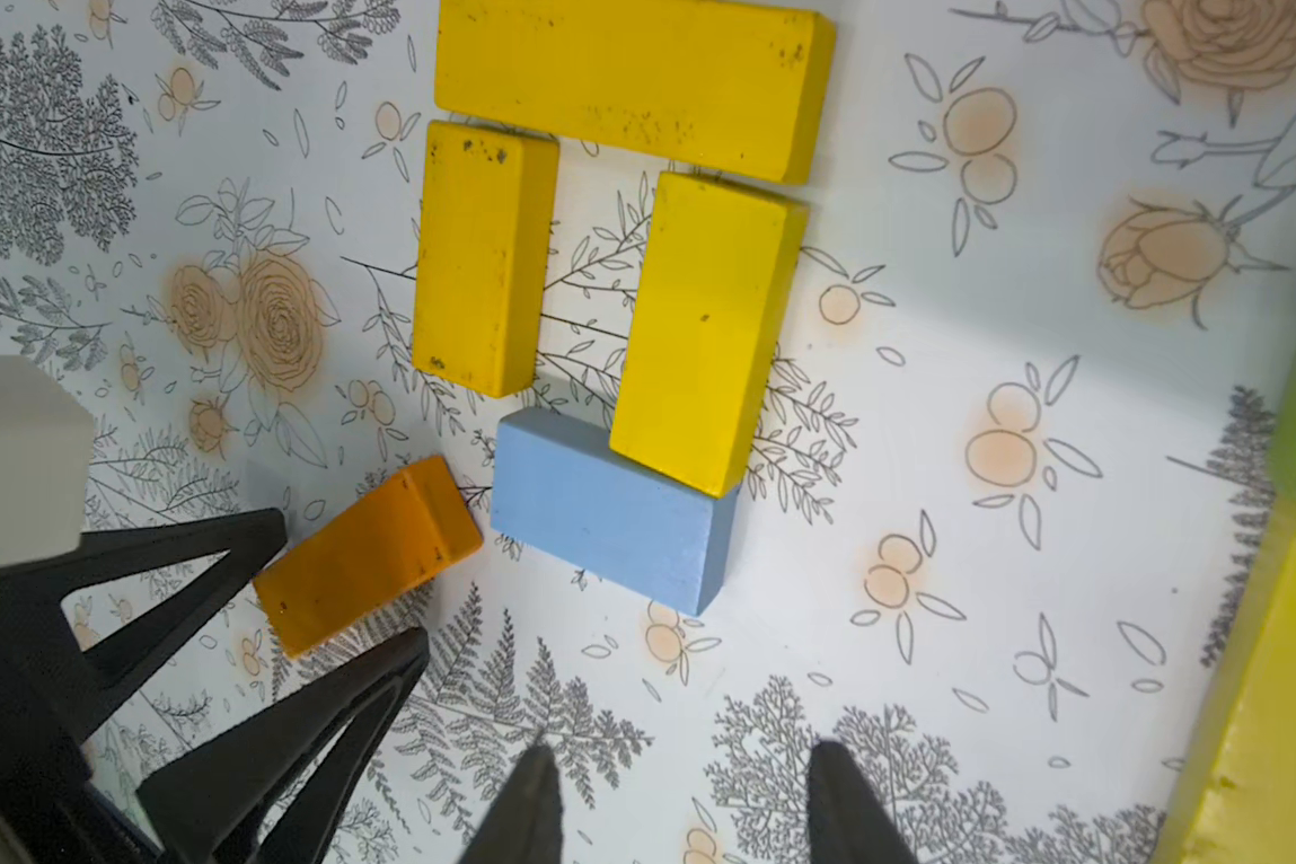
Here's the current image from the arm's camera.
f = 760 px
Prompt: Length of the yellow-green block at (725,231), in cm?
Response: 6.0 cm.

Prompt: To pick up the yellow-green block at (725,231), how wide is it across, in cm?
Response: 3.1 cm.

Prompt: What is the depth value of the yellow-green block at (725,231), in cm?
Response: 15.4 cm.

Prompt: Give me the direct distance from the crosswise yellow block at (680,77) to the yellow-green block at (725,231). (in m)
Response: 0.030 m.

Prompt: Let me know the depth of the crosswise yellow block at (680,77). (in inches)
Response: 6.0 in.

